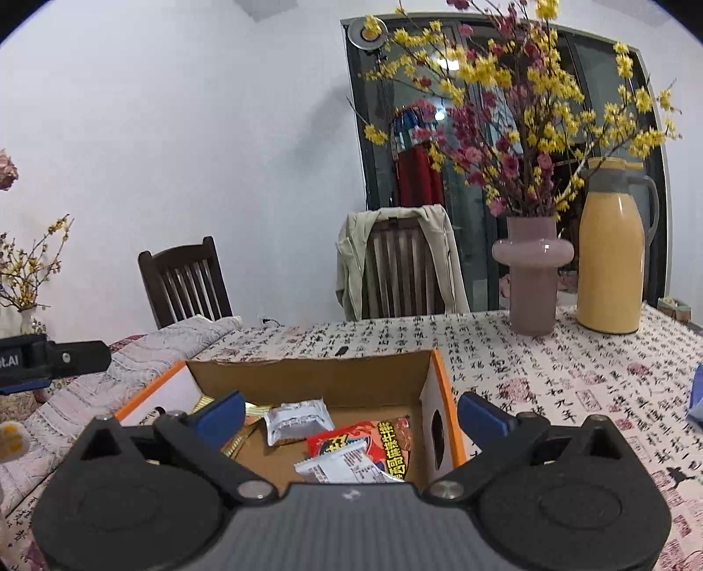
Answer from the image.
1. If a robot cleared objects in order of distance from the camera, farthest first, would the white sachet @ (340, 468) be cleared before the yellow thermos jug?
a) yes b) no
b)
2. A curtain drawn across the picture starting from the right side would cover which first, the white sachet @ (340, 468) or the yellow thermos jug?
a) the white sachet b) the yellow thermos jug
b)
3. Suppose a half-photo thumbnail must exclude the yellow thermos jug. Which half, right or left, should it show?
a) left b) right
a)
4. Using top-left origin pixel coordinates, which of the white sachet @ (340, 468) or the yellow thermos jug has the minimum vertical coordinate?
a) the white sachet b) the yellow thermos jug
b)
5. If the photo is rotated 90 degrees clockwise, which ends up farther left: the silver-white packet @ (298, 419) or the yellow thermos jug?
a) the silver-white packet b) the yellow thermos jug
a)
